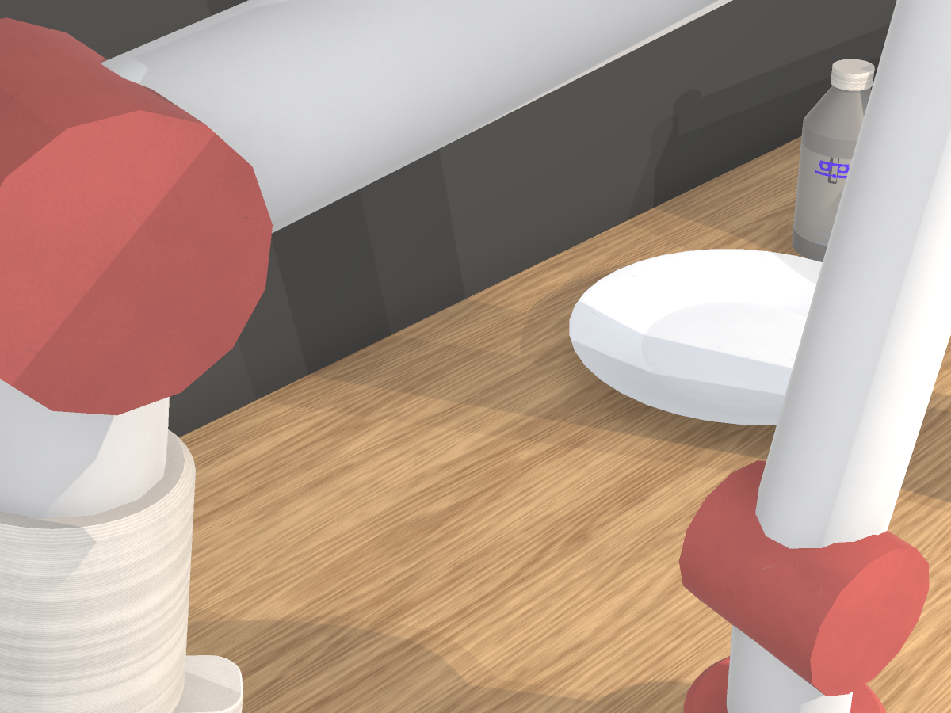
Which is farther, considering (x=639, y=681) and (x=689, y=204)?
(x=689, y=204)

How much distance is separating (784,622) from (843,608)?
2.5 cm

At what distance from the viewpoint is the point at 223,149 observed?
0.329 m

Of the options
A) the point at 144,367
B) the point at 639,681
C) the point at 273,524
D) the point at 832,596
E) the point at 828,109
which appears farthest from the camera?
the point at 828,109

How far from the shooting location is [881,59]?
0.562 meters

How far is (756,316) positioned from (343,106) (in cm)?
73.7

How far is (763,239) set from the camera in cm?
116.9

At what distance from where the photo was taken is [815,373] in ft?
1.937

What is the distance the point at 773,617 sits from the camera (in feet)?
2.007

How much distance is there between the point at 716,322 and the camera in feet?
3.455

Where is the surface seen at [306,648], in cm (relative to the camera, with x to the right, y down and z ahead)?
(-8.9, 15.4, 78.4)

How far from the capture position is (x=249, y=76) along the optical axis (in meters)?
0.350

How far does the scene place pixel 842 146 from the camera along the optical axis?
108.1 centimetres

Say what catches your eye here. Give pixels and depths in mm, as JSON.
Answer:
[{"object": "plate", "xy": [699, 331], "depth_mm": 1043}]

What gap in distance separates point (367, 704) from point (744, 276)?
1.603 ft

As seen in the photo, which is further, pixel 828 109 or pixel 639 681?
pixel 828 109

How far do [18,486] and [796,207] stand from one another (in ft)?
2.862

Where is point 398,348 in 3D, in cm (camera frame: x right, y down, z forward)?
(-5.4, -0.5, 104.3)
